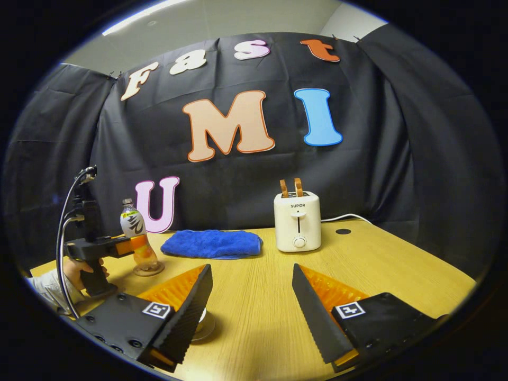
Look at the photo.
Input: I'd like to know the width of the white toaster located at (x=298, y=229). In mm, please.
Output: Roughly 123mm
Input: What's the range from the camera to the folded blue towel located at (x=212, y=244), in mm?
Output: Roughly 509mm
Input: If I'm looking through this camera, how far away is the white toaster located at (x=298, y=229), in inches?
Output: Roughly 16.6in
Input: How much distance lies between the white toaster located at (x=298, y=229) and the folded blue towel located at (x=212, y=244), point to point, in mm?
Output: Roughly 275mm
